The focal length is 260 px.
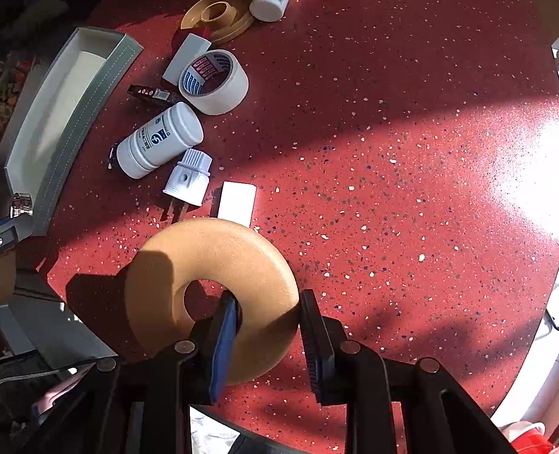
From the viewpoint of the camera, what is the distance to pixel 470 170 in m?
0.178

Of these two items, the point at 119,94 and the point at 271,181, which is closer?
the point at 271,181

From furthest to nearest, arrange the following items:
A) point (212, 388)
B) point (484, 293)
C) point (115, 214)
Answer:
point (115, 214), point (484, 293), point (212, 388)

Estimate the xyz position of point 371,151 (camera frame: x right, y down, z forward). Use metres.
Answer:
(0.075, -0.061, 0.199)

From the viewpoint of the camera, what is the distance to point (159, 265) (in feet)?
0.335

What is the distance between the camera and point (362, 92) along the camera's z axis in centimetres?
20.0

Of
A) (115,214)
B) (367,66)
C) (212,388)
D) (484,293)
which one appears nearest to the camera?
(212,388)

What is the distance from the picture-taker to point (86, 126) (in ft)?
0.866

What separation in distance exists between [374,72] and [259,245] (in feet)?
0.650

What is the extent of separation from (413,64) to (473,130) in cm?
8.1

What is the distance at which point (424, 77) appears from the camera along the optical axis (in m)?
0.187

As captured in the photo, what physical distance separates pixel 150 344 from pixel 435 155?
0.779ft

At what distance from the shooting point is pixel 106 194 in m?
0.262

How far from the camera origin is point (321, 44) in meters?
0.208

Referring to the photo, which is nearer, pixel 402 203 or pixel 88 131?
pixel 402 203

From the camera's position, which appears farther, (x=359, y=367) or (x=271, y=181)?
(x=271, y=181)

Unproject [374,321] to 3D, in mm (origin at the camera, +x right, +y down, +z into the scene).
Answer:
(78, 77, 196)

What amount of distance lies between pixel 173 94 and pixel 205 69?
0.134 ft

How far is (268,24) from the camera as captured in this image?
22.0 cm

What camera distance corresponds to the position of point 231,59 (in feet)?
0.626

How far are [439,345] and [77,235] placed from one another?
43.0 cm

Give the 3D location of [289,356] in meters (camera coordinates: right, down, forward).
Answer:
(0.010, 0.113, 0.209)

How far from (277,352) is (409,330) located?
0.456 feet
